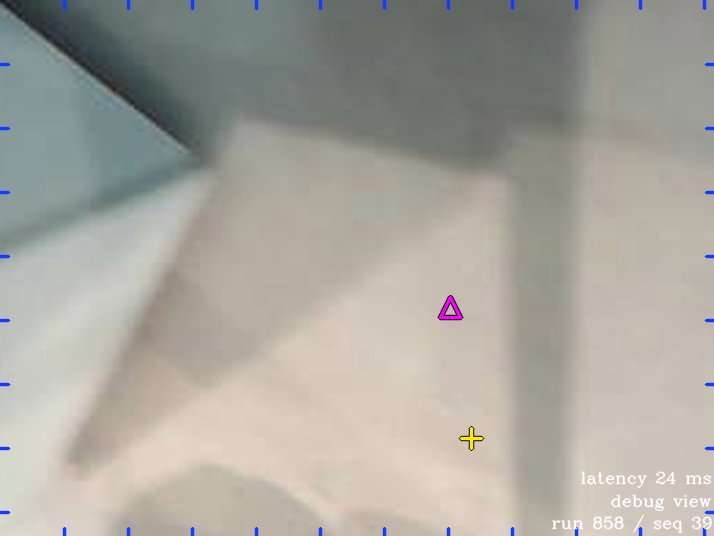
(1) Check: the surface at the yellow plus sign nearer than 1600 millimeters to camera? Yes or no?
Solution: Yes.
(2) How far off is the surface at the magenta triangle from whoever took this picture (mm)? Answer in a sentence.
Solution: It's about 911 millimeters away.
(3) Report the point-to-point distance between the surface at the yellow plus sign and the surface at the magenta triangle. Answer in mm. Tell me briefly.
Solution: ~104 millimeters
